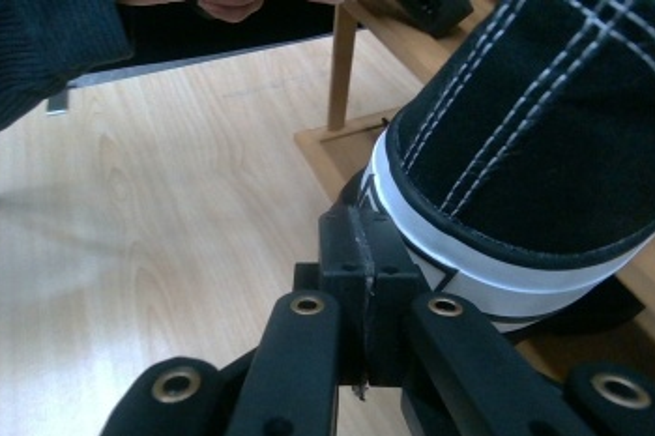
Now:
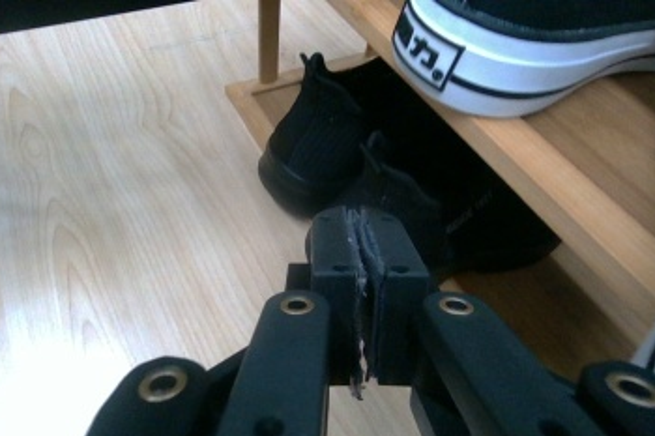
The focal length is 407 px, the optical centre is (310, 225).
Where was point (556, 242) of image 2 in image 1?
[639, 307]
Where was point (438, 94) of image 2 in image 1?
moved
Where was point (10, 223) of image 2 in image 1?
[98, 264]
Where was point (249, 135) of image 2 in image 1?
[317, 182]
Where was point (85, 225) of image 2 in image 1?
[164, 268]
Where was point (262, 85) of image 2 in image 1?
[330, 132]
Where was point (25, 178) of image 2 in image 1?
[111, 221]
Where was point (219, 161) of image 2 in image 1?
[289, 208]
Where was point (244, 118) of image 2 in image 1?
[312, 166]
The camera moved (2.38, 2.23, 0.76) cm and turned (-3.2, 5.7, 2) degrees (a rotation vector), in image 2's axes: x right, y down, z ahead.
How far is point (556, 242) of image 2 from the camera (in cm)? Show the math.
Same point in image 1: (639, 307)
Lens distortion: small
Corrected for the turn = (639, 307) rotated by (3.2, -5.7, -2) degrees = (576, 269)
Disparity in y = 269 - 242 = 27 px
Pixels from centre = 269 - 225 = 44 px
Depth = (focal length * move down - pixels from centre * move ahead) / disparity = (407 * 2.23 - 44 * 0.76) / 27 = (907.61 - 33.44) / 27 = 874.17 / 27 = 32.4 cm
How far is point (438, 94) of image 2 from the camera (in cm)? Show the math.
Same point in image 1: it moved, so can't triangulate
Depth by eye ≈ 15.2 cm
